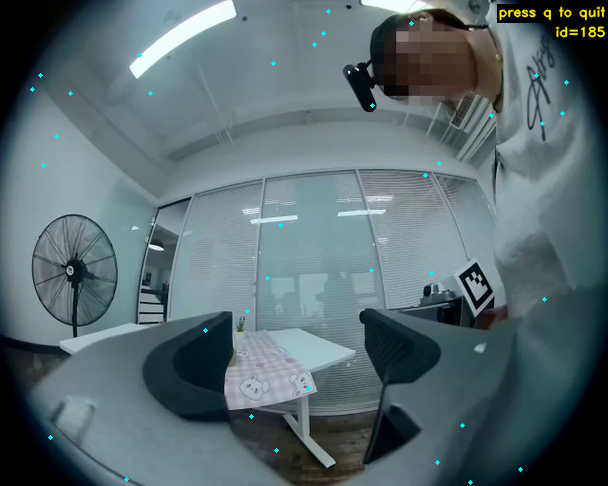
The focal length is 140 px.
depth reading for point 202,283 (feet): 4.1
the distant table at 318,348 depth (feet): 2.0
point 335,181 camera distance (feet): 4.9
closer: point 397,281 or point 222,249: point 397,281
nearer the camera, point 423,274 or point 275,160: point 423,274
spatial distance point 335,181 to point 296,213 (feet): 1.9
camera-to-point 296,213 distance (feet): 4.6
